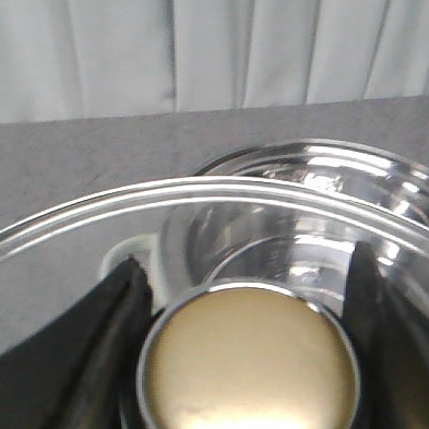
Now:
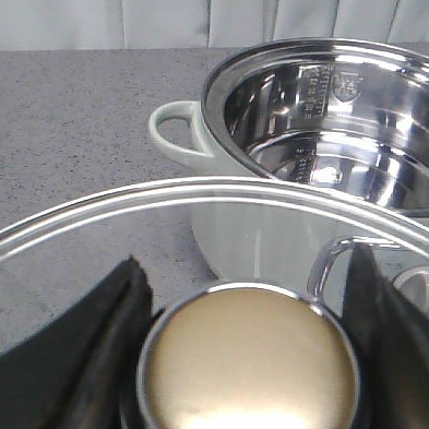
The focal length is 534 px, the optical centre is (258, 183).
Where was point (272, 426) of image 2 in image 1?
moved
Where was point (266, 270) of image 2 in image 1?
out of view
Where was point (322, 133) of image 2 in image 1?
[297, 237]
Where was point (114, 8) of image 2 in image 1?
[71, 78]
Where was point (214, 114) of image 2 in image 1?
[174, 254]
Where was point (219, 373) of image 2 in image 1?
moved
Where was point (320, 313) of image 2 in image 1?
moved
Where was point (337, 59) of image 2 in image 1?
[312, 162]
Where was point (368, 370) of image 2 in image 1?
on the gripper
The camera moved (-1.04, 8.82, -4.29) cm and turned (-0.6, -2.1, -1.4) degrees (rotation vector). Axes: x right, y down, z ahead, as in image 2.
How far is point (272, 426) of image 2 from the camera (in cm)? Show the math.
Match in image 1: it moved, so can't triangulate
Depth ~ 8.4 cm
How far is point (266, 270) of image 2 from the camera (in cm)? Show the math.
Match in image 1: out of view, so can't triangulate
Depth ~ 24.7 cm
